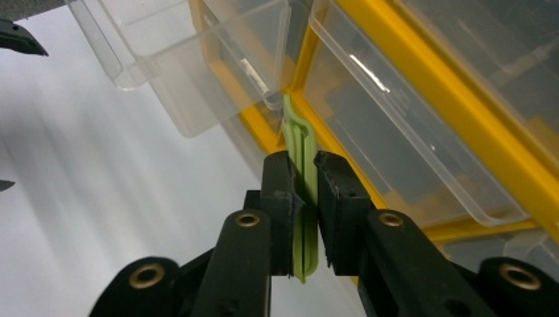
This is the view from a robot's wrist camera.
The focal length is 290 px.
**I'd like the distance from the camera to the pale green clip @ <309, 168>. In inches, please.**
3.5 in.

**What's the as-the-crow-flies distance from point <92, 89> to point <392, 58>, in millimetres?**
326 mm.

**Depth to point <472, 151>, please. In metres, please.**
0.102 m.

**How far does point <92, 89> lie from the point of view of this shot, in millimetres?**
316 mm.

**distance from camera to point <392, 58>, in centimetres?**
11.0 cm.

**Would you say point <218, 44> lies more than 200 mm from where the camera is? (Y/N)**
N.

